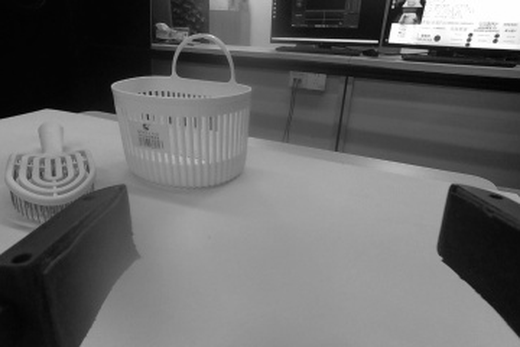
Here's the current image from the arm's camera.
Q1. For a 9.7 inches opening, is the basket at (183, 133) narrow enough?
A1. Yep

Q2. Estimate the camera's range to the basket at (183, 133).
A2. 12.3 inches

